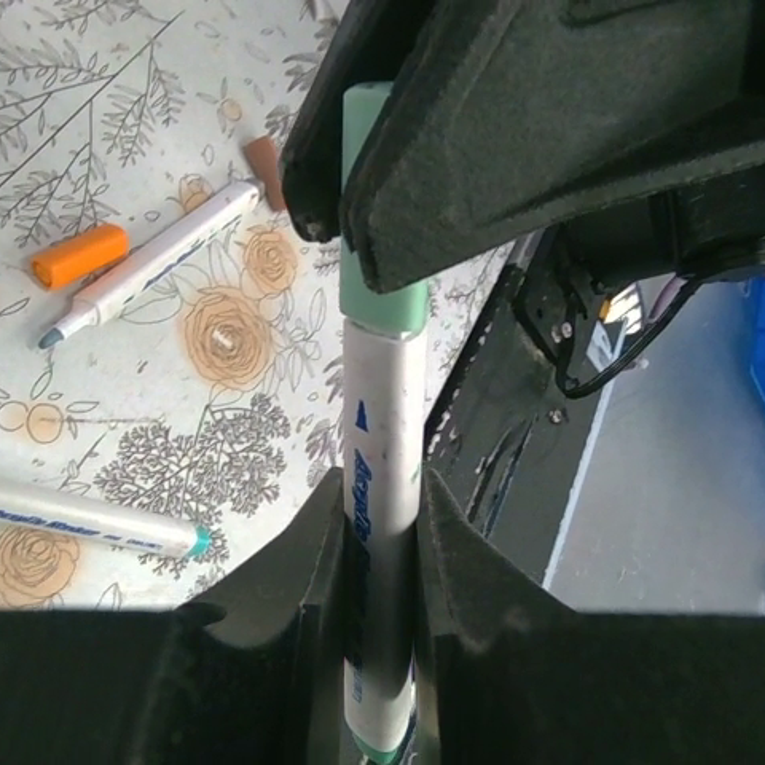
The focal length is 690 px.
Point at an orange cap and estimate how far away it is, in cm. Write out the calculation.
Location: (93, 247)
Endpoints: (35, 276), (126, 234)
Apparent size = √((126 − 35)² + (276 − 234)²) = 100 px
Actual size ≈ 3.3 cm
Distance = focal length × actual size / apparent size = 690 × 3.3 / 100 = 22.8 cm
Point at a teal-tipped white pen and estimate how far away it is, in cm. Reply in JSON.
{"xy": [383, 317], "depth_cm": 9.6}
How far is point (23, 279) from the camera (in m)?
0.220
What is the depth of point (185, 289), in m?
0.261
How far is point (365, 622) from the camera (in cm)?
11.4
